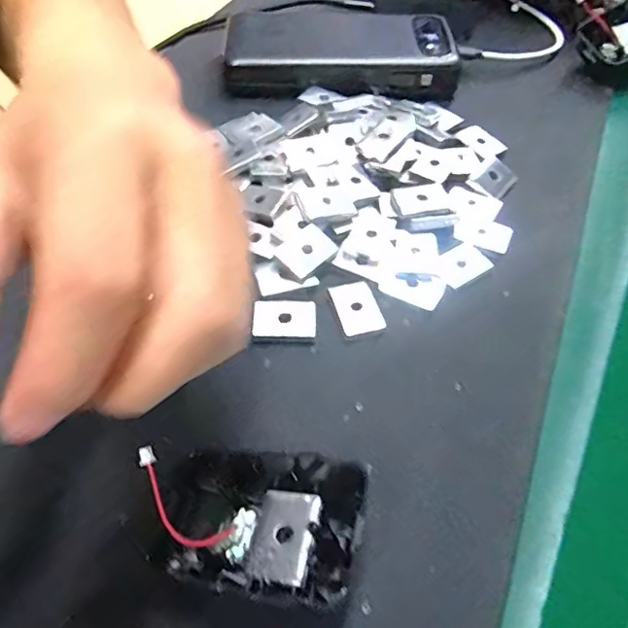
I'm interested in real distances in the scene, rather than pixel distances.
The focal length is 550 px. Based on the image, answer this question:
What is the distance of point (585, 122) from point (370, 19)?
7.13 inches

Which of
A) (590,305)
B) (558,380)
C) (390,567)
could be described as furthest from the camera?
(590,305)

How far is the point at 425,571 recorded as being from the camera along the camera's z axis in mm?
191

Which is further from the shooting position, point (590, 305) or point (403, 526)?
point (590, 305)

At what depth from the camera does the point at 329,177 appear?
30.4cm

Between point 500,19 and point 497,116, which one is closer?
point 497,116

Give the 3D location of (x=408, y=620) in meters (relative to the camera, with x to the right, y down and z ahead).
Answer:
(0.031, 0.101, 0.180)

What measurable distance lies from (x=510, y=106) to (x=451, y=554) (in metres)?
0.289

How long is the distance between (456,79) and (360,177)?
0.396 ft

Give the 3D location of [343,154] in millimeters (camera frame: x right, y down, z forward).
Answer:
(17, -90, 311)

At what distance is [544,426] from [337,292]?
0.106 metres

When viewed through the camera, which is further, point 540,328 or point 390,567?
point 540,328

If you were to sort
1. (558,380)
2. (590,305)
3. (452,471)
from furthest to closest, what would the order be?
(590,305) > (558,380) > (452,471)

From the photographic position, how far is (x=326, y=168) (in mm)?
306

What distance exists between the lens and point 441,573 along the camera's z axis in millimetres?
190

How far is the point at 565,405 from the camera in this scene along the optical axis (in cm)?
23.3

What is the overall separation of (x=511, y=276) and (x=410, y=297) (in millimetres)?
55

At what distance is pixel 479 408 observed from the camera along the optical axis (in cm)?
23.0

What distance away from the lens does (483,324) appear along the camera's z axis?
25.8cm

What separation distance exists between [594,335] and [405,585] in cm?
14.5

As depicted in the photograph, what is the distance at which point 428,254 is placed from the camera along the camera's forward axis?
10.62 inches

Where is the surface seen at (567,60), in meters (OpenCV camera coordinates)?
(0.183, -0.183, 0.397)

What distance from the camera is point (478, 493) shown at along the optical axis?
20.9 centimetres
